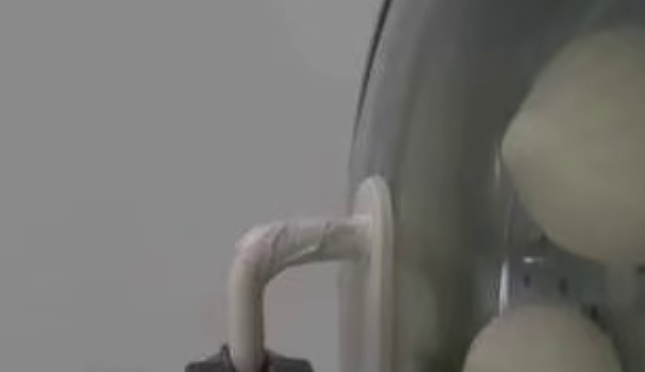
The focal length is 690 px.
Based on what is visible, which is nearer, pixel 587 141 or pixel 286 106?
pixel 587 141

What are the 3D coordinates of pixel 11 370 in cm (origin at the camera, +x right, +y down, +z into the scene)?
(-21.6, 12.9, 45.0)

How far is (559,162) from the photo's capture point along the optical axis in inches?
8.93

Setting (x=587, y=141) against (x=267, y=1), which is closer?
(x=587, y=141)

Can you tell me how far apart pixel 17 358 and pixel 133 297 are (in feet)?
0.299

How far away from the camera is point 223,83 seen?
52.2 centimetres

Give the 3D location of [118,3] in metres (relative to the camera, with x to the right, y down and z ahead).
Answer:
(-0.156, -0.140, 0.515)

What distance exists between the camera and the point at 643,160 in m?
0.213

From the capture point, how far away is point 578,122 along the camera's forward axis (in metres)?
0.219

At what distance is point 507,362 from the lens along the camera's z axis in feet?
0.871

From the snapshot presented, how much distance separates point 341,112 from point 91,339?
25.1 centimetres

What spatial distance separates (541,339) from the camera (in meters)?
0.265

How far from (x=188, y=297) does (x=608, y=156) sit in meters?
0.337

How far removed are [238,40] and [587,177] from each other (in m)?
0.359

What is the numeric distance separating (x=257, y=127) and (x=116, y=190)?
0.115 meters

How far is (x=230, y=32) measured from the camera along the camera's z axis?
530mm

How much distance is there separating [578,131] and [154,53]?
36.7 centimetres

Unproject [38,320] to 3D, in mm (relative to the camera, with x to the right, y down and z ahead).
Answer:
(-200, 95, 461)

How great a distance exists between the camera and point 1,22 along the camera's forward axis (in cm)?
49.2

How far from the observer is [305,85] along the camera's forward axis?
53.6 cm
